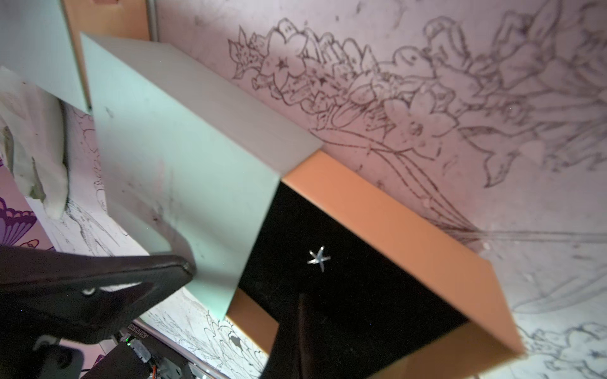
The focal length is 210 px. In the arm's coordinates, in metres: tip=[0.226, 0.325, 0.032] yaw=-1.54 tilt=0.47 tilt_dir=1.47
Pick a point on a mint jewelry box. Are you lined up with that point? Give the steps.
Mint jewelry box: pixel (184, 157)
Going straight down, the gripper lands at: (319, 269)
Error right in the picture ≈ -0.038 m
Error up in the picture ≈ 0.063 m
Picture right, in the arm's axes = (cos(yaw), sin(yaw)) = (cos(-1.54), sin(-1.54)) = (0.031, -1.000)
Picture up, in the arm's axes = (-sin(yaw), cos(yaw)) = (1.000, 0.031)
Move = error right × picture right + error up × picture up = -0.038 × (0.031, -1.000) + 0.063 × (1.000, 0.031) = (0.062, 0.040) m
New position = tip + move = (0.226, 0.325) + (0.062, 0.040) = (0.288, 0.365) m
Distance to move = √(0.062² + 0.040²) = 0.074 m
Lined up (within 0.02 m)? 0.074 ≥ 0.02, so no
